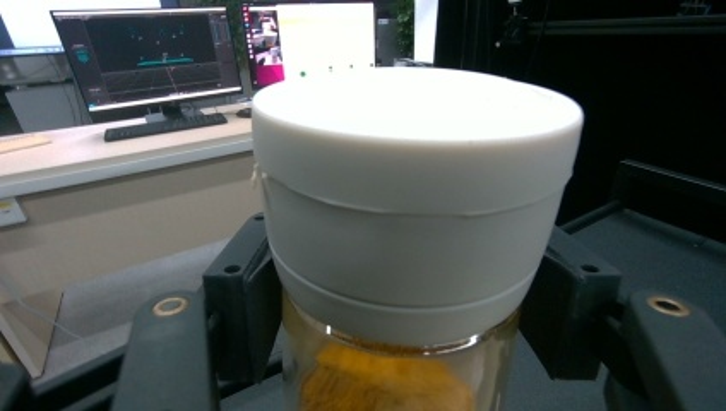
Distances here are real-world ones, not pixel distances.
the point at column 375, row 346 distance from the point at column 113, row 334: 174 centimeters.
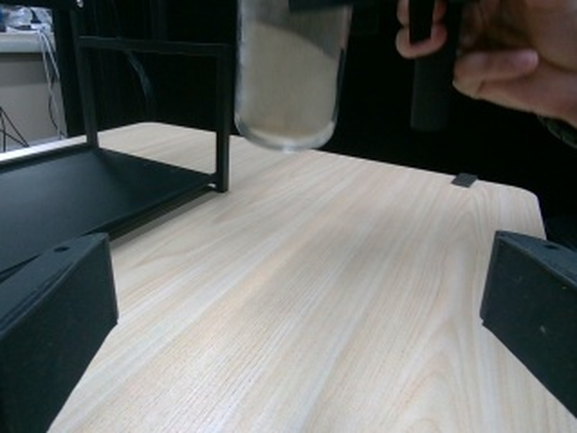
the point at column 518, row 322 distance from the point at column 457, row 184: 41 centimeters.
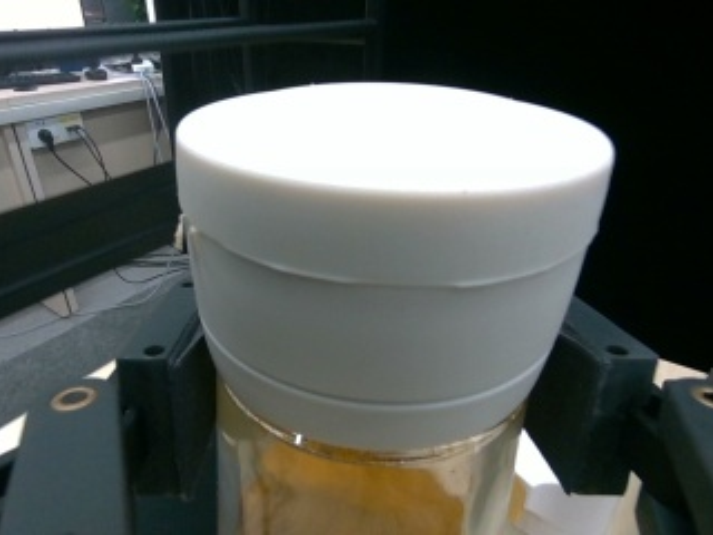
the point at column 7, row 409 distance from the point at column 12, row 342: 33 centimeters.
